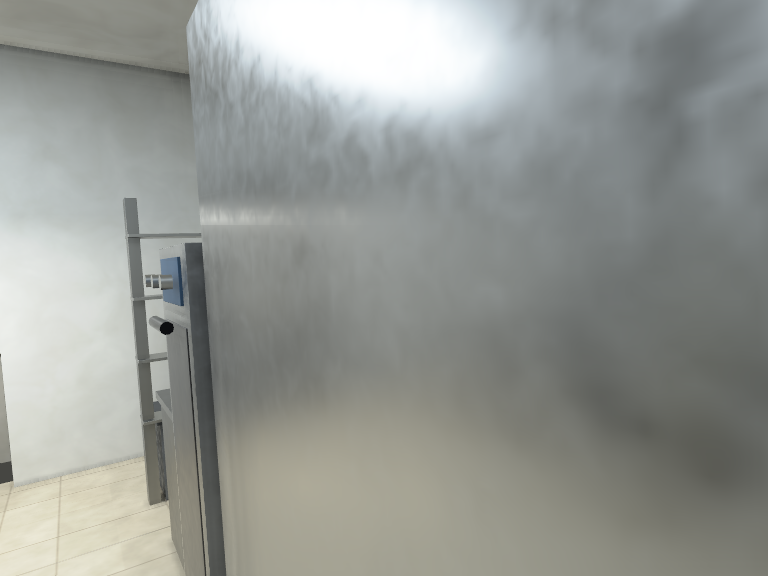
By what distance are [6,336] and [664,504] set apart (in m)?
4.26

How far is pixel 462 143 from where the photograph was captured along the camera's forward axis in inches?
18.82

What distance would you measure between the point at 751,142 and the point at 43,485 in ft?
14.70

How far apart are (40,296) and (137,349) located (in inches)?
44.78

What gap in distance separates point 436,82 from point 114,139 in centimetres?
405.4

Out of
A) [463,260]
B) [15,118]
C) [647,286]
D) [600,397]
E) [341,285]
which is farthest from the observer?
[15,118]

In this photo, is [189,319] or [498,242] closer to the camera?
[498,242]

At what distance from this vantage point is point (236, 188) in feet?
3.64

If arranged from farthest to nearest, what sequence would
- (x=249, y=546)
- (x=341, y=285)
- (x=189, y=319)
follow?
1. (x=189, y=319)
2. (x=249, y=546)
3. (x=341, y=285)

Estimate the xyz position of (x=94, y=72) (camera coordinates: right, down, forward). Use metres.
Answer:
(-2.245, -1.671, 3.689)

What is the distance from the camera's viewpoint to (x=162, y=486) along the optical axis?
328.2cm

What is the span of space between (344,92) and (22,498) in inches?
157.68

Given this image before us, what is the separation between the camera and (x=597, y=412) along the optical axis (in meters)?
0.38

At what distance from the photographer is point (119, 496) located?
10.714ft

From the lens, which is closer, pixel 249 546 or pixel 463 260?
pixel 463 260

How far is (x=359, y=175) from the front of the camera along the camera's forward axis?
0.65 metres

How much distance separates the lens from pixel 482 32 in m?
0.45

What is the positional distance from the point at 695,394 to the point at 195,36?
145.4cm

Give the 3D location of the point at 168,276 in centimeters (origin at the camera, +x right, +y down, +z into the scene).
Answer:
(-69.4, -3.7, 153.2)

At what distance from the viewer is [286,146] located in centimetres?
84.8

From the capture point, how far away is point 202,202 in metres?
1.39

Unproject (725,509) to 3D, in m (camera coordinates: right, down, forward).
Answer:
(0.219, 0.142, 0.305)

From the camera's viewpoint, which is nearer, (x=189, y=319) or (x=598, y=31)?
(x=598, y=31)
